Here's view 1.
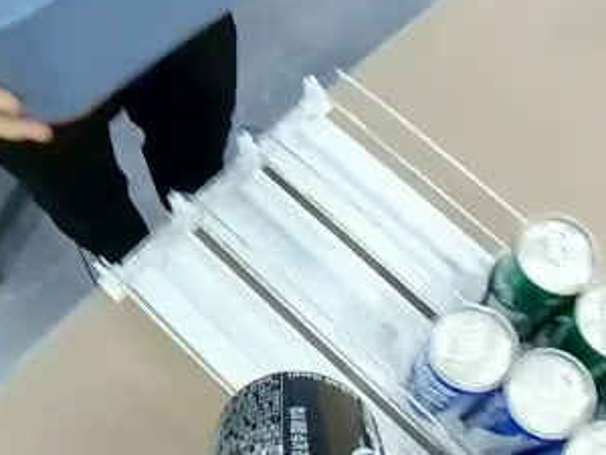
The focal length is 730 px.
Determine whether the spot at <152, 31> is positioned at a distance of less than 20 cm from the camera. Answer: No
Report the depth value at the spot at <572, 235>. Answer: ~42.5 cm
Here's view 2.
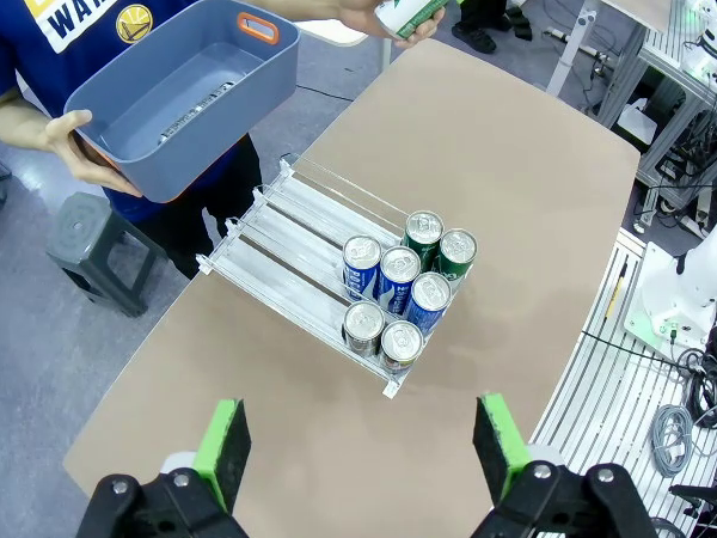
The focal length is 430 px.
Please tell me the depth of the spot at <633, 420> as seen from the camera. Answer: ~71.7 cm
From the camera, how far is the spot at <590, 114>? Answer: ~205.2 cm
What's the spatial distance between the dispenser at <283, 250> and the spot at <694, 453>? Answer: ~96.7 cm
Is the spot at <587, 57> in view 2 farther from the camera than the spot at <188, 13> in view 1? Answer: Yes
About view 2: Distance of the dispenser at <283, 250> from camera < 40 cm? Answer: No
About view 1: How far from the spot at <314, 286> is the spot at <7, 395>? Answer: ~26.0 cm
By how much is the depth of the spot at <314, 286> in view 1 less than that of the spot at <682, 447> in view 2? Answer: 10.9 cm
